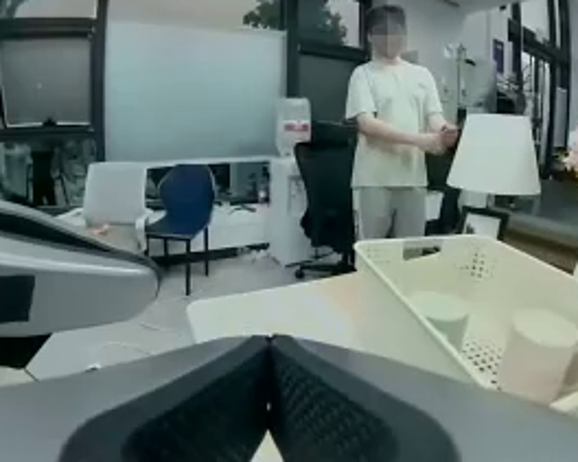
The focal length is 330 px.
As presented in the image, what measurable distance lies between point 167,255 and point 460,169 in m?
2.238

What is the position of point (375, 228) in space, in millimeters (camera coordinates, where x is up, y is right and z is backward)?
(6, 440, -1665)

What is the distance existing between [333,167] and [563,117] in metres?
5.544

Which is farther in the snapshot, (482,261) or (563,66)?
(563,66)

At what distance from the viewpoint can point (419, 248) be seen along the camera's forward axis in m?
0.531

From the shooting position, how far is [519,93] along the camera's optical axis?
3.436m

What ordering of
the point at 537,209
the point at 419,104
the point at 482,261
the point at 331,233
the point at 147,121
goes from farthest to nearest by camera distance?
the point at 537,209
the point at 147,121
the point at 331,233
the point at 419,104
the point at 482,261

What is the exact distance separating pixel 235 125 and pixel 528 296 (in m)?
2.724

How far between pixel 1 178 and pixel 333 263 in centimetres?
276.4

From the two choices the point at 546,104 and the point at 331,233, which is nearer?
the point at 331,233

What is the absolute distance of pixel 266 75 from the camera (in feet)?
9.208

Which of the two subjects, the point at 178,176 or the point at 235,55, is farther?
the point at 235,55

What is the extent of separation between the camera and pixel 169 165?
262.7 centimetres

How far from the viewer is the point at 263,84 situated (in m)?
2.817

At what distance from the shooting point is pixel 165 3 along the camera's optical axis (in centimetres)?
223.8

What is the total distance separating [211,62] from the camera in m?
2.555

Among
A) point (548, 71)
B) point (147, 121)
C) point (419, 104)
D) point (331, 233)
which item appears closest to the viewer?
point (419, 104)

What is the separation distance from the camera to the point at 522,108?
3.464 m

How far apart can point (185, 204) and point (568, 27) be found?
23.144ft

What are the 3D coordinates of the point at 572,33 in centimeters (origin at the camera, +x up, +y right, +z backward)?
(332.3, 521.3, -424.1)

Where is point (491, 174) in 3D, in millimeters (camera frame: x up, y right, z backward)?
(109, 431, -635)

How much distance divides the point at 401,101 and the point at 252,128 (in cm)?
170.2

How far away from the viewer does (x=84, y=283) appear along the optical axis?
116 millimetres
